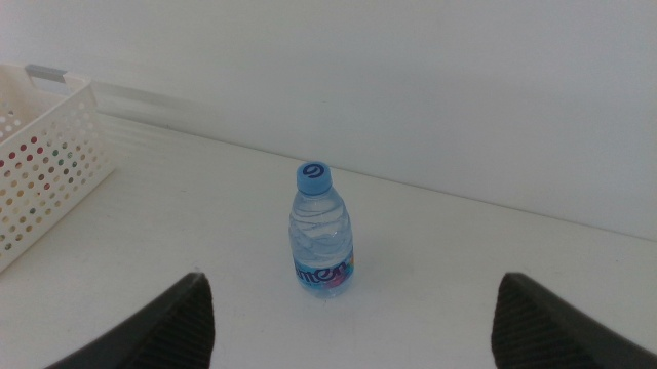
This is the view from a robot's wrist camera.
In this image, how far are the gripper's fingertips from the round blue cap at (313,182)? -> 29.2 cm
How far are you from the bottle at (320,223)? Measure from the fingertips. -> 31.9 cm
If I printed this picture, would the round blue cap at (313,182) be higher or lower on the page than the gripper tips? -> higher
